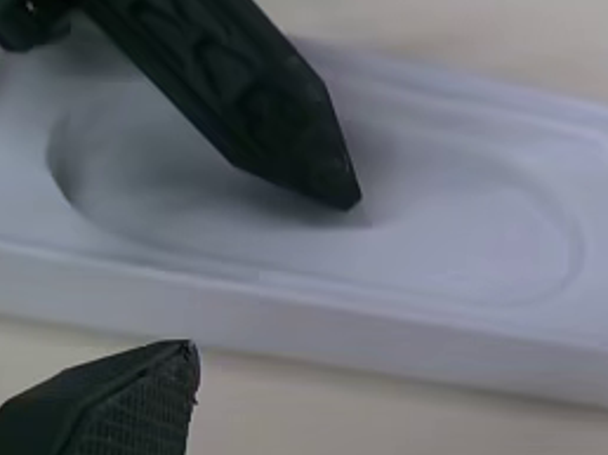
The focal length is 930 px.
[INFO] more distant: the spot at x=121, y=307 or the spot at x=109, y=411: the spot at x=121, y=307
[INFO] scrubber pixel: no scrubber visible
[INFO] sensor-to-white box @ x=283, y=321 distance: 187 millimetres
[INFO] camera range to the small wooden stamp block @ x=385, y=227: no small wooden stamp block visible
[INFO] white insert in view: yes
